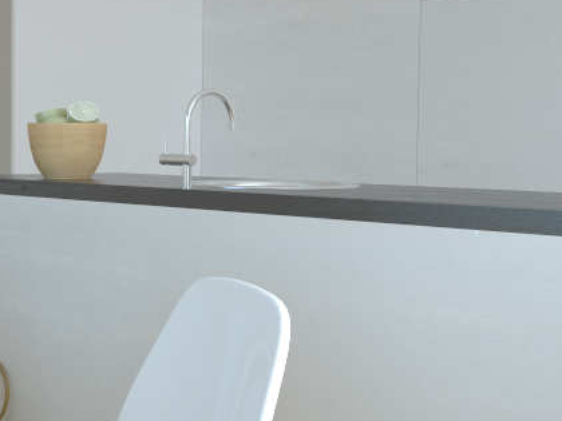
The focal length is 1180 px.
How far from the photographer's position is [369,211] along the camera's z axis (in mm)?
2146

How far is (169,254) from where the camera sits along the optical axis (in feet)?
8.23

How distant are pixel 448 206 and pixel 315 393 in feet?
1.52

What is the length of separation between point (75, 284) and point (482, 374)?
1.09 metres

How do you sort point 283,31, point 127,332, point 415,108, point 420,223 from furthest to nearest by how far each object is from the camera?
point 283,31, point 415,108, point 127,332, point 420,223

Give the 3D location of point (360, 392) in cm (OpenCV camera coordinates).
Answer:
(14, 33, 218)

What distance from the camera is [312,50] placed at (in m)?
4.59

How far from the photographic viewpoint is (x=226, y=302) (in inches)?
51.8

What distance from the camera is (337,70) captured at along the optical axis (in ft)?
14.8

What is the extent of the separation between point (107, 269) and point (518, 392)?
3.43ft

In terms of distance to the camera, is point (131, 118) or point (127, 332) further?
point (131, 118)

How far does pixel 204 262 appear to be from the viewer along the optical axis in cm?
244

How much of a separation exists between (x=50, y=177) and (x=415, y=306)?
4.00 ft

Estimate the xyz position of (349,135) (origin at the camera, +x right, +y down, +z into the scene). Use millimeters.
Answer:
(252, -279, 4480)

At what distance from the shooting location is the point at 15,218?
2.89 meters

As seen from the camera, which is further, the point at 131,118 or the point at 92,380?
the point at 131,118

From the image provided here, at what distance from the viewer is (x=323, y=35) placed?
4.55m

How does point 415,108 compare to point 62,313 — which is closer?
point 62,313

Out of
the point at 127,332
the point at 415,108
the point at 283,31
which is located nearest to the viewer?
the point at 127,332

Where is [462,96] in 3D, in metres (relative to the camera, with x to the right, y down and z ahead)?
(0.61, -0.39, 4.15)

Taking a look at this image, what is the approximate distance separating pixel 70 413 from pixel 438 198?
3.52 ft

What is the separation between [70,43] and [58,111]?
154 centimetres

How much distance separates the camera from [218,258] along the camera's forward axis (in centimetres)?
241
